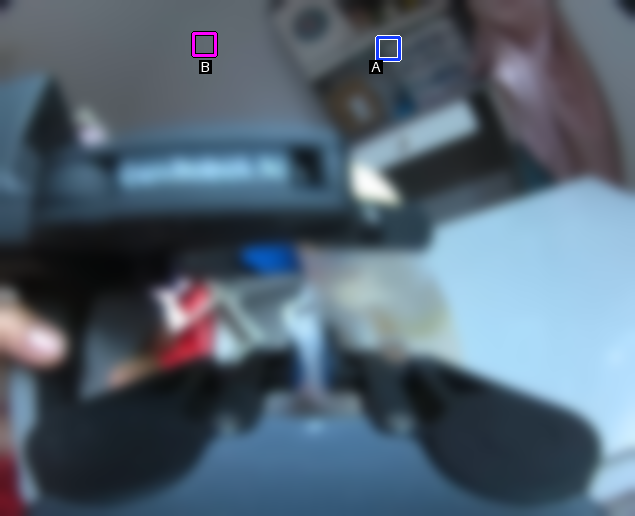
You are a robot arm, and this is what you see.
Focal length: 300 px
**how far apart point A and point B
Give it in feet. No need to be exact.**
6 ft

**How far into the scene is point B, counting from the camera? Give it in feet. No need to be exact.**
7 ft

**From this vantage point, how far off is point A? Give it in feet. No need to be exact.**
5 ft

